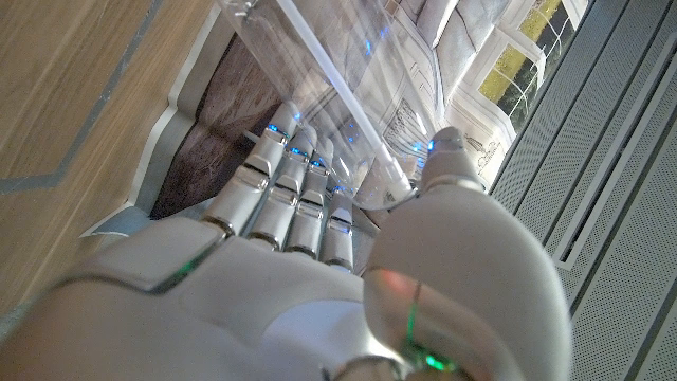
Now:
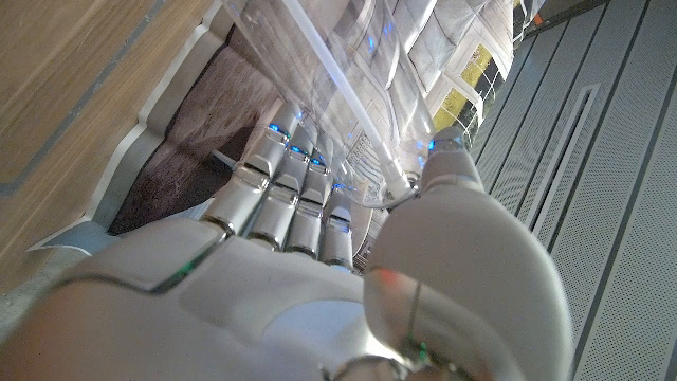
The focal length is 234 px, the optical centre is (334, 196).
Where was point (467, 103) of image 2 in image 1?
[525, 61]
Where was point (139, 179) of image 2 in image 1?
[174, 164]
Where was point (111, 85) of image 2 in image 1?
[138, 64]
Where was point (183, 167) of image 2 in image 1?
[216, 150]
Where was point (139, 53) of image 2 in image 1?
[163, 26]
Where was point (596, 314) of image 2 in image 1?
[673, 305]
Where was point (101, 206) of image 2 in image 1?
[141, 192]
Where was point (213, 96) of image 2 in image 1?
[241, 71]
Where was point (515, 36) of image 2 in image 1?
out of view
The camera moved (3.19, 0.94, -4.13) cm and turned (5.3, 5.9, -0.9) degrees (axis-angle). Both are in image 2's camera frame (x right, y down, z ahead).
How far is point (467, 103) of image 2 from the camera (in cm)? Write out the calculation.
Match in image 1: (525, 61)
Lens distortion: small, but non-square pixels can throw off triangulation
Estimated depth ≈ 82.5 cm
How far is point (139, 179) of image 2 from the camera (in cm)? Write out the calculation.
Match in image 1: (174, 164)
Lens distortion: small
Without the rotation = (174, 164) rotated by (-5.3, -5.9, 0.9) degrees = (138, 181)
Shift in y = 181 − 179 = 2 px, too small to triangulate
Estimated depth ≈ 50.8 cm
